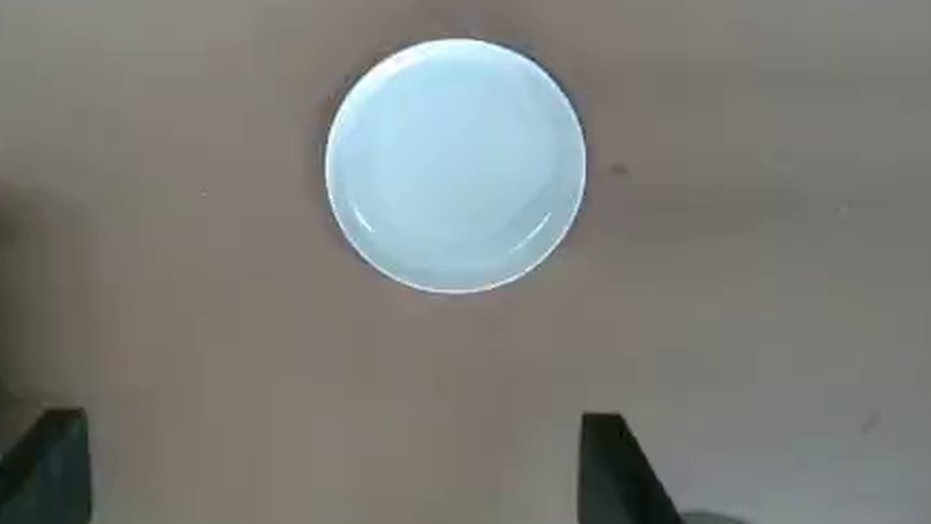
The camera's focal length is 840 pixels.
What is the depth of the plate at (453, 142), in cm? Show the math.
Real size: about 18.3 cm
Edge pixels: (327, 166), (584, 166)
Size in the image = 584 - 327 = 257 px
Depth = focal length * real size / size in the image = 840 * 18.3 / 257 = 59.8 cm
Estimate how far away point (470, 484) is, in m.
0.663
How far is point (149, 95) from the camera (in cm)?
60.9
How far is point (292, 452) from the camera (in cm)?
66.2
